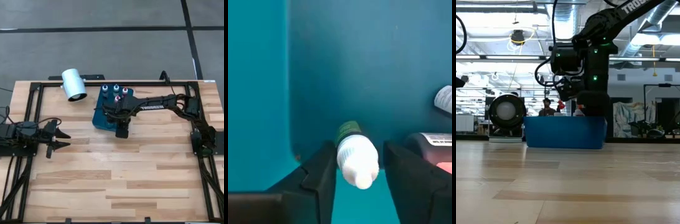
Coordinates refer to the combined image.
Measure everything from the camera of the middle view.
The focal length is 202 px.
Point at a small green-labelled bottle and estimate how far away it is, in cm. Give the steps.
Position in the image: (355, 155)
Edge pixels: (337, 156), (377, 153)
Apparent span = sqrt((377 - 337)**2 + (156 - 153)**2) = 40 px
Physical span ~ 1.8 cm
Distance = focal length * physical span / apparent span = 202 * 1.8 / 40 = 9.1 cm
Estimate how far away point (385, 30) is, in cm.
11.3
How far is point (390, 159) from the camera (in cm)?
9.1
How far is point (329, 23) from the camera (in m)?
0.11
